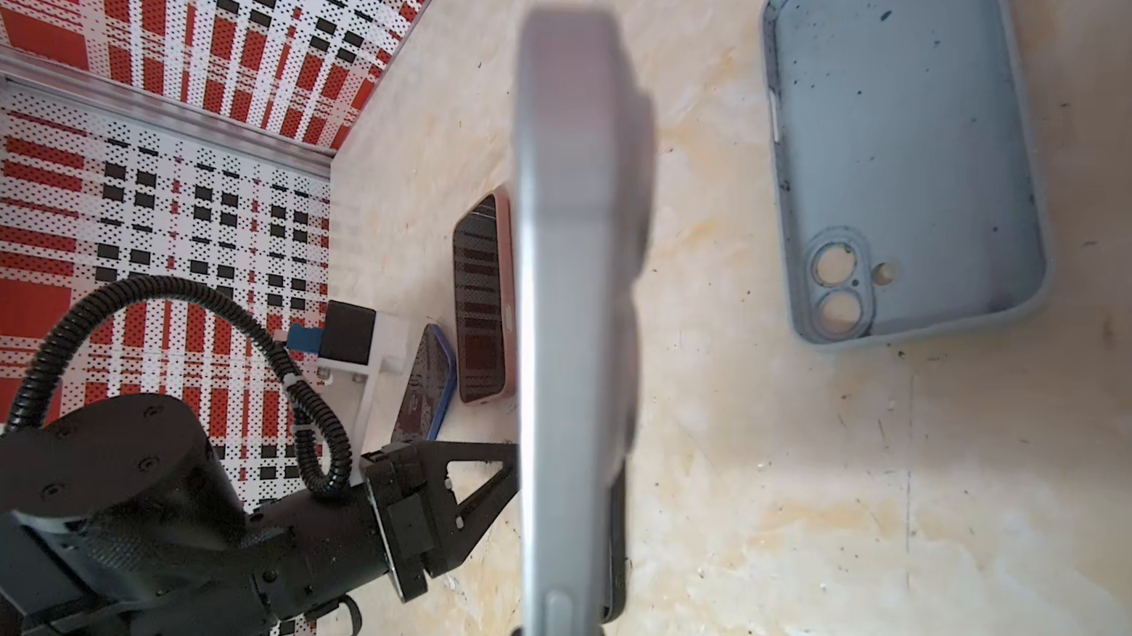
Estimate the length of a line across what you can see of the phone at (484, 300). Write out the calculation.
Physical size ≈ 14.8 cm
Edges: (481, 201), (488, 399)
Size in the image = sqrt((488 - 481)^2 + (399 - 201)^2) = 198 px
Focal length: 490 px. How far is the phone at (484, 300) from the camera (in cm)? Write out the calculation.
Distance from the camera = focal length * physical size / size in the image = 490 * 14.8 / 198 = 36.6 cm
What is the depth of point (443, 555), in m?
0.256
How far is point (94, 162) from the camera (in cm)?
66.5
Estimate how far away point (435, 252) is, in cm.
47.3
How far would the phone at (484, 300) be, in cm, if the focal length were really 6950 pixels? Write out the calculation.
Distance from the camera = focal length * physical size / size in the image = 6950 * 14.8 / 198 = 519.5 cm
